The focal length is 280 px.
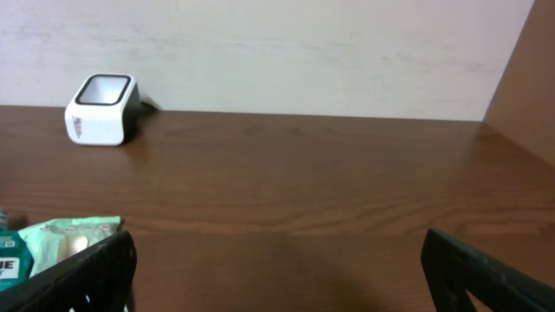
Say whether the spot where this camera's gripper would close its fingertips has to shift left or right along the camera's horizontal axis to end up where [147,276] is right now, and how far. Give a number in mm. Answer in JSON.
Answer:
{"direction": "left", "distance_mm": 117}

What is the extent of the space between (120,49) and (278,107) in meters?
0.315

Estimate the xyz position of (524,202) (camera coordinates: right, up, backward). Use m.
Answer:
(0.340, -0.065, -0.380)

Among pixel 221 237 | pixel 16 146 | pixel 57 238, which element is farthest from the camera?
pixel 16 146

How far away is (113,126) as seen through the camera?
1.396 ft

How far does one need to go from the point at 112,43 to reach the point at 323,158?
1.407ft

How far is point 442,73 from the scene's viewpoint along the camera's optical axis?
0.566m

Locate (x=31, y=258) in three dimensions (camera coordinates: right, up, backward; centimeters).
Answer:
(-20.5, -8.8, -23.5)

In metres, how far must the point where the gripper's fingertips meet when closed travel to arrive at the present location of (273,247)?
0.207

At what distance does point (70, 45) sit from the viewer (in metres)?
0.504

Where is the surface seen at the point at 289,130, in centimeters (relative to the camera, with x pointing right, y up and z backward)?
(2.7, 4.6, -53.0)

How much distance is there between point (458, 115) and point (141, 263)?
0.661 meters

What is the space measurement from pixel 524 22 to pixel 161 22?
669 millimetres

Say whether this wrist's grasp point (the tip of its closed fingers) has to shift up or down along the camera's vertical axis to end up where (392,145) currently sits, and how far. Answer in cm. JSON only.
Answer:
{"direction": "up", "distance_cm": 5.2}

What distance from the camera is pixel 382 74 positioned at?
0.561 m

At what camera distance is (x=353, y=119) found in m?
0.589

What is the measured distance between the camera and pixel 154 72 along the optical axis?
1.756 ft

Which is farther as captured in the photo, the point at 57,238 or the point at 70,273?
the point at 57,238

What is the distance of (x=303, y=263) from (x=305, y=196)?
0.340ft

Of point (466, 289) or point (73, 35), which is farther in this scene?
point (73, 35)

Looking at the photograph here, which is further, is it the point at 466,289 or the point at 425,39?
the point at 425,39

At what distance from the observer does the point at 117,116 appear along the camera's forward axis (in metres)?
0.420

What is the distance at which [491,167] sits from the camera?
17.88 inches

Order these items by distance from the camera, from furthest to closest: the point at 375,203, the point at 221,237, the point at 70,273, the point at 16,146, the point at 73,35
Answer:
the point at 73,35
the point at 16,146
the point at 375,203
the point at 221,237
the point at 70,273

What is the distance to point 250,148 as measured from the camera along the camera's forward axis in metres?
0.466

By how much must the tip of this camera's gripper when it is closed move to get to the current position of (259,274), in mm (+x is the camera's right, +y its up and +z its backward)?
(-14, -78, -170)

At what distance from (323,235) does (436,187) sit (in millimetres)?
202
